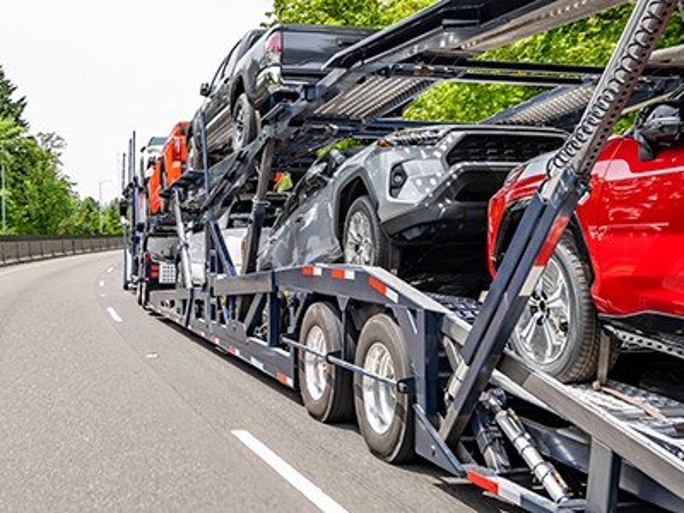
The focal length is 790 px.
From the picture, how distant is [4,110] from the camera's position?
76701mm

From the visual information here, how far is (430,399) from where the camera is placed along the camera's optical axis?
4324mm

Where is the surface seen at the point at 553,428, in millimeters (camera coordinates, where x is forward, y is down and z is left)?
(3790, 821, -1007)

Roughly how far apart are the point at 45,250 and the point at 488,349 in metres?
42.4

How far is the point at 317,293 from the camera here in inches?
234

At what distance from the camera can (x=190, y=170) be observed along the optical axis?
11239 mm

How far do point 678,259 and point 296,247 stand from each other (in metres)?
4.31

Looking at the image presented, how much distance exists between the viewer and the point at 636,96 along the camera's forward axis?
6.18m

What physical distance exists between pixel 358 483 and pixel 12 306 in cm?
1224

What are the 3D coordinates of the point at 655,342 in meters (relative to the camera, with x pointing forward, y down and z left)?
(3.31, 0.36, -1.30)

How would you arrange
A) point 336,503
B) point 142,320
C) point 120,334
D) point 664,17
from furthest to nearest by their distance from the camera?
point 142,320
point 120,334
point 336,503
point 664,17

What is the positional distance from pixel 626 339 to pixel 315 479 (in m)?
1.97

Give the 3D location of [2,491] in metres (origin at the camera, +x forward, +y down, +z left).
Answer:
(4.30, 1.30, 1.88)

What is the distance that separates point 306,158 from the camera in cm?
868

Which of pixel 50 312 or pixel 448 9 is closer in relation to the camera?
pixel 448 9

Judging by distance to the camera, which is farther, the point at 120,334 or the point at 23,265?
the point at 23,265

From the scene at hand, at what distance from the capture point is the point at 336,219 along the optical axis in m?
6.22

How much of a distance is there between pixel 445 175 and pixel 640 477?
246 centimetres

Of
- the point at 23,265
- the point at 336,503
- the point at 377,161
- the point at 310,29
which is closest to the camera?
the point at 336,503

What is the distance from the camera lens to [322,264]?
6486 millimetres

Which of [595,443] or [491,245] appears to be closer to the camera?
[595,443]

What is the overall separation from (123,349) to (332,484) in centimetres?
596

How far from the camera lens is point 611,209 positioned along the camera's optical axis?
3.50 metres
